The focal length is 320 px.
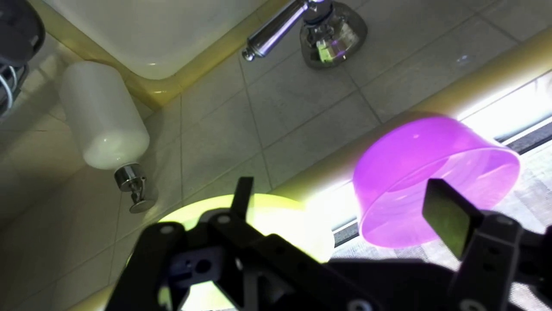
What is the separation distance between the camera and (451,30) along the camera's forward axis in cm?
26.2

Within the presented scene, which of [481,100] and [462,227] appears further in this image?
[481,100]

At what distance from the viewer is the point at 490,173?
0.24m

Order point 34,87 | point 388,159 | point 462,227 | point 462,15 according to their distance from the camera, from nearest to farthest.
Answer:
point 462,227 → point 388,159 → point 462,15 → point 34,87

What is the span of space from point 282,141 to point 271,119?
0.04 meters

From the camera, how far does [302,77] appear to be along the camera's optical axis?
13.29 inches

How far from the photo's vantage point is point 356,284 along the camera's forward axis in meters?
0.08

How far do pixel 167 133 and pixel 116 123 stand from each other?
0.08 metres

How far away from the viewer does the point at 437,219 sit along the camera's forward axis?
0.14 m

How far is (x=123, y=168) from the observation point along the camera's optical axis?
14.28 inches

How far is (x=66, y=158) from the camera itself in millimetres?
521

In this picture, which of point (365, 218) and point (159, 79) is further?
point (159, 79)

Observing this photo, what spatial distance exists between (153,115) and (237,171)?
24.2 cm

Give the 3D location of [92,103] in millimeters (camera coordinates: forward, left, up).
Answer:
(368, 216, 62)

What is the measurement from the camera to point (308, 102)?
1.029ft

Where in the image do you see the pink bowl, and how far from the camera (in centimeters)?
(399, 156), 21.0 centimeters

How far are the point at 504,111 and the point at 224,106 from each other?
28.4 cm

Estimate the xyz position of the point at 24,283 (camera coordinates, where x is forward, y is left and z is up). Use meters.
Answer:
(0.450, 0.360, -0.179)
